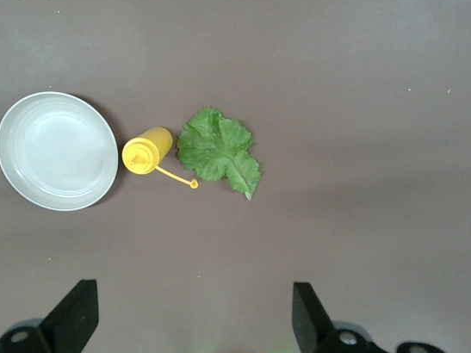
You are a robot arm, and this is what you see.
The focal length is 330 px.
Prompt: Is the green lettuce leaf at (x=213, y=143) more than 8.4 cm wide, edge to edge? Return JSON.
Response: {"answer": true}

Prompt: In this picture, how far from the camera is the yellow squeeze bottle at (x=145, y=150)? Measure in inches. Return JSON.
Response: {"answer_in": 16.2}

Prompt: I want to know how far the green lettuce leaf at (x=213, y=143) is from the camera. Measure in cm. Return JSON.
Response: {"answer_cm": 54.6}

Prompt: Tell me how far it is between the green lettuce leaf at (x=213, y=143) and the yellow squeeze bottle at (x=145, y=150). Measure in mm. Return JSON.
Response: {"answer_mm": 158}

